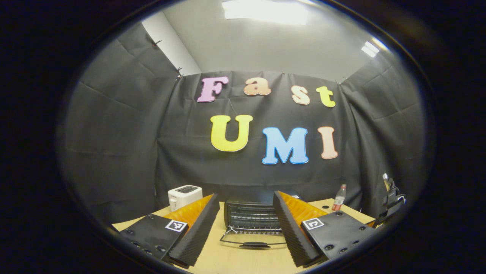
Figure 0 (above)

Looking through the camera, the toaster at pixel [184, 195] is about 0.52 m away.
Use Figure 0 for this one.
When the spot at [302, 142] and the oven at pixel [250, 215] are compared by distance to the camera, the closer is the oven at pixel [250, 215].
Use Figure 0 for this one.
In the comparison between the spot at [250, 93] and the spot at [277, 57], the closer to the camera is the spot at [250, 93].
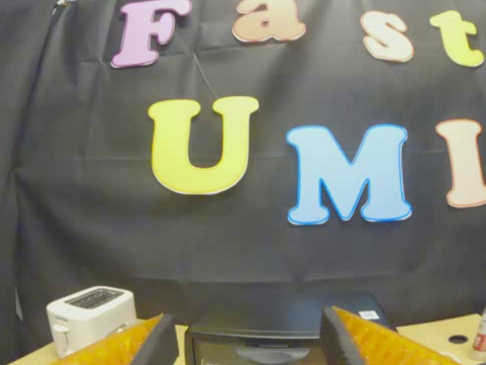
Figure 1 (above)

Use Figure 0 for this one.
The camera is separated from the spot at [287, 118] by 0.95 m.
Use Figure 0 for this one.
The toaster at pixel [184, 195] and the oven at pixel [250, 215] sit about 0.37 m from each other.
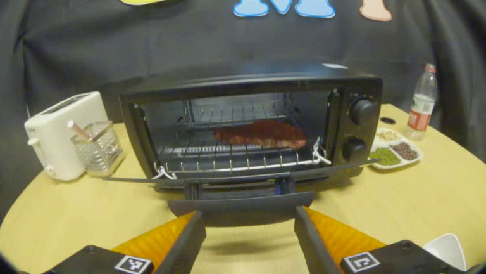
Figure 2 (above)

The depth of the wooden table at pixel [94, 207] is 0.28 m.
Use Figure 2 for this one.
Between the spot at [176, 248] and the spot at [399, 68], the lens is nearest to the spot at [176, 248].
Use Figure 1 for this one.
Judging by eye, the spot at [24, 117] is 0.97 m from the camera.
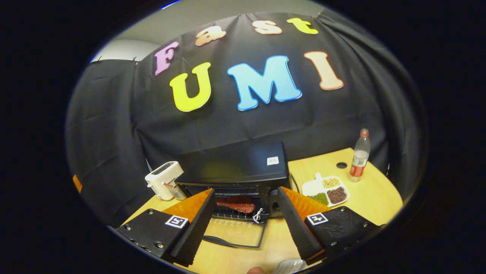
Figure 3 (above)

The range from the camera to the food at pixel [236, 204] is 0.32 m.
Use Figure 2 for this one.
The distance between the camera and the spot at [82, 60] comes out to 0.49 m.
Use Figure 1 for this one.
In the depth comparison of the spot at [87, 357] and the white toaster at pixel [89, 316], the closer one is the spot at [87, 357].
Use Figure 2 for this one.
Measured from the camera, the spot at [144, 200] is 0.31 m away.
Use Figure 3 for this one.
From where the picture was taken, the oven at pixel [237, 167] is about 0.35 m away.
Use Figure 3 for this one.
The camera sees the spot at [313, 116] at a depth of 0.60 m.
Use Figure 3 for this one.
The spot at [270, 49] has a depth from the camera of 0.55 m.
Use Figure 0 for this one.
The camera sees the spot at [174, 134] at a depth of 0.93 m.
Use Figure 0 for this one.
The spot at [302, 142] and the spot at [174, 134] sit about 1.07 m from each other.
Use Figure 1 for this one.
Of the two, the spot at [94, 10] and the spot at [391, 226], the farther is the spot at [94, 10].
